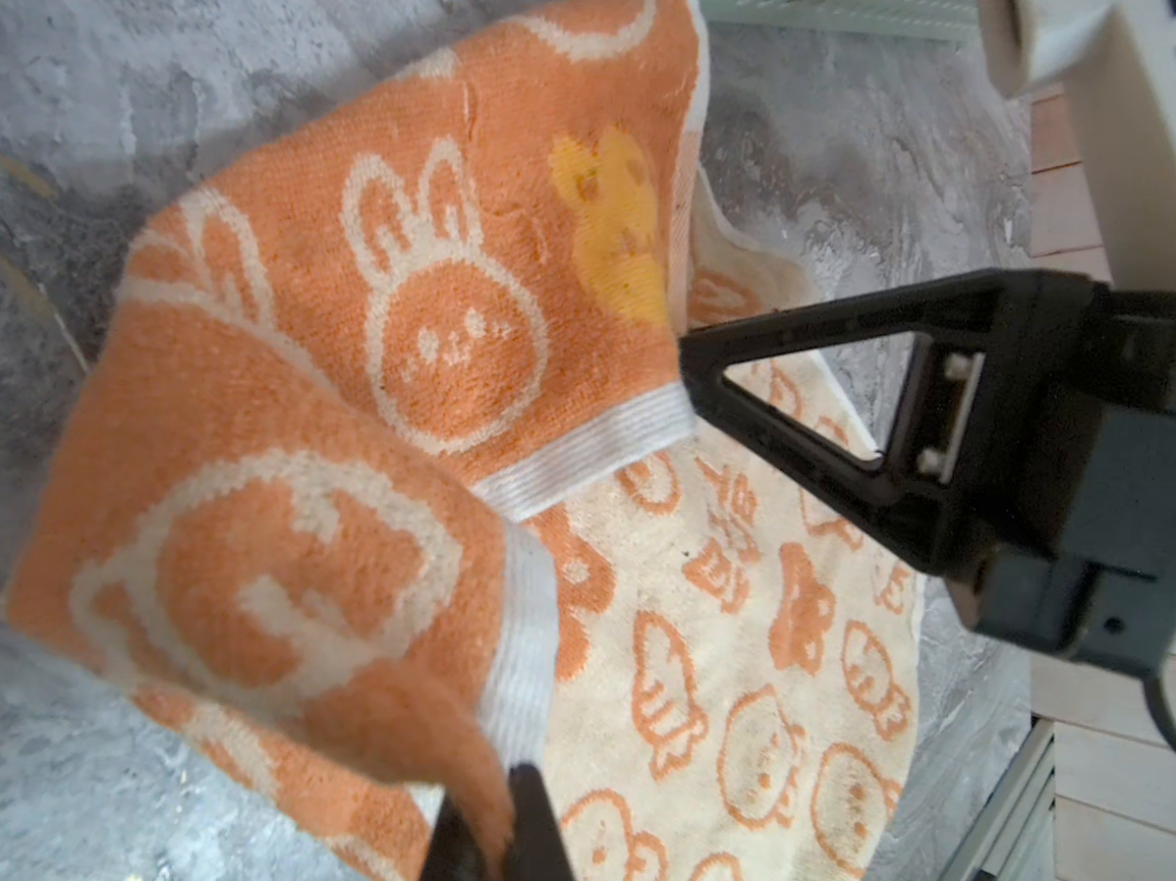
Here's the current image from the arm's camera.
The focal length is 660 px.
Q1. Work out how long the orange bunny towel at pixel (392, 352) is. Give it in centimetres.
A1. 17.7

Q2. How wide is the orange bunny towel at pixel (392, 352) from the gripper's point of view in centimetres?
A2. 12.0

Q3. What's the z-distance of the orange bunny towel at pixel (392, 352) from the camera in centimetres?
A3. 14.7

